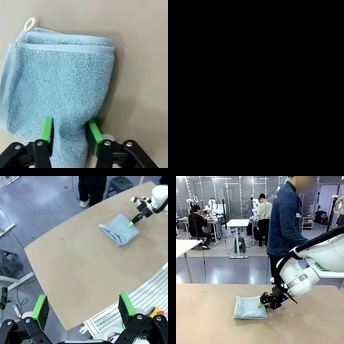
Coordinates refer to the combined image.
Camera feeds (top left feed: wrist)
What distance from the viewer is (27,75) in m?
0.17

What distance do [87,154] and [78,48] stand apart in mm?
119

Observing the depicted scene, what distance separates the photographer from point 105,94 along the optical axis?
0.13m

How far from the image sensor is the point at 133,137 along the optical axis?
0.414 ft

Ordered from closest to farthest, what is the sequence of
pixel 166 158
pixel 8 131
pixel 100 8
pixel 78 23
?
pixel 166 158
pixel 100 8
pixel 78 23
pixel 8 131

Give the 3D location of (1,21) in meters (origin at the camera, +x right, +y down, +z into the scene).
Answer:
(-0.247, -0.194, 0.350)

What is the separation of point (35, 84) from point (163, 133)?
0.481 feet

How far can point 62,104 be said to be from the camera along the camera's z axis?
5.45 inches

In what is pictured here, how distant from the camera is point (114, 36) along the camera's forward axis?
0.14m

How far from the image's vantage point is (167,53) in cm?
10.5

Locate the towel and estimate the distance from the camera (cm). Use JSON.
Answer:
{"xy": [58, 89], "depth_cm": 14.1}

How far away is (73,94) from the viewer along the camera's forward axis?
129 mm

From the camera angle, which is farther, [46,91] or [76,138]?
[46,91]

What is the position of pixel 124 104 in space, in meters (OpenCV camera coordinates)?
(0.039, 0.020, 0.133)

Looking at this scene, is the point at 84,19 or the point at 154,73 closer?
the point at 154,73

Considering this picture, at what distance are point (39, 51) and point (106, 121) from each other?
0.357ft

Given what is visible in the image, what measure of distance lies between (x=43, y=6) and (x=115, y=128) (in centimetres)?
21.7

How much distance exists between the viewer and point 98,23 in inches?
5.82
